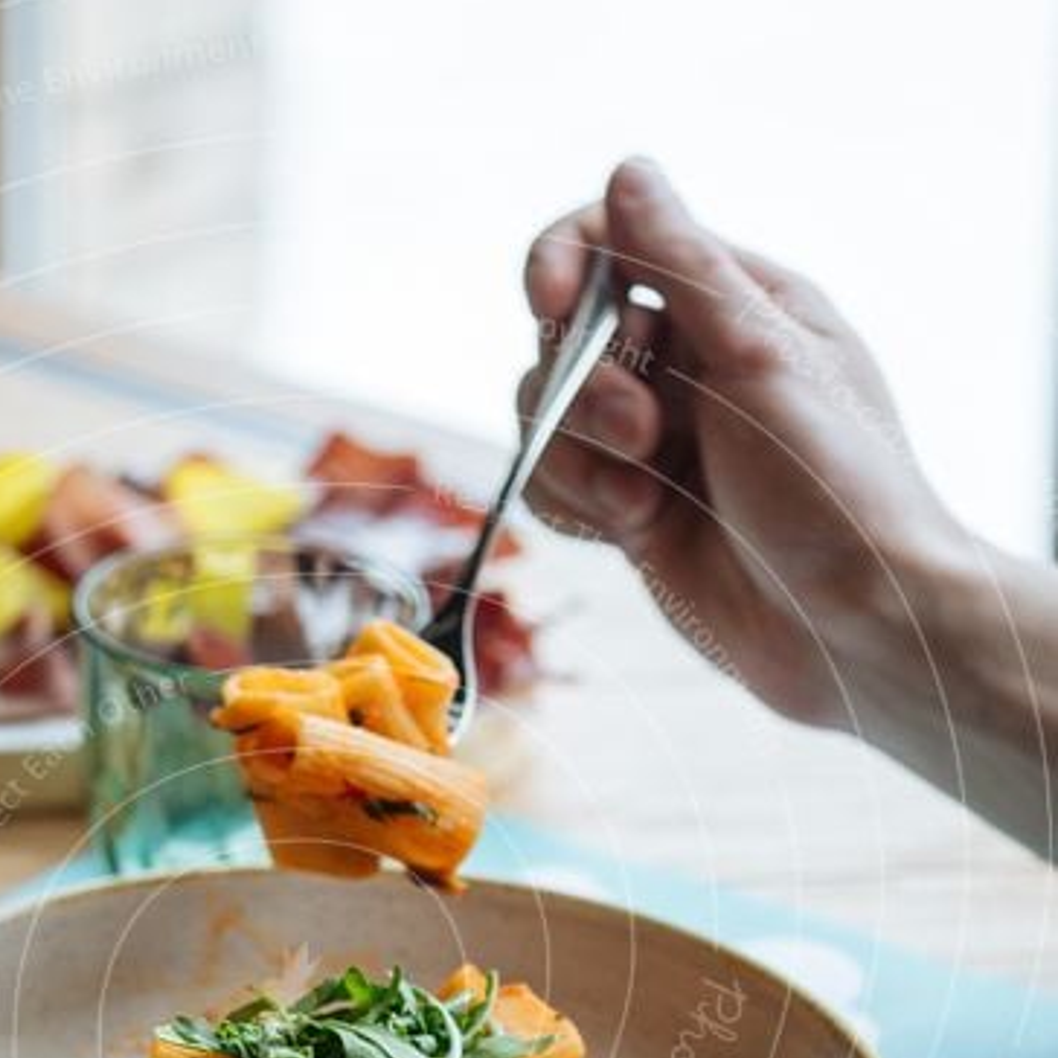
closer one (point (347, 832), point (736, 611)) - Point (347, 832).
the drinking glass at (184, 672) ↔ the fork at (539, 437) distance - 0.12 metres.
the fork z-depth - 1.17 metres.
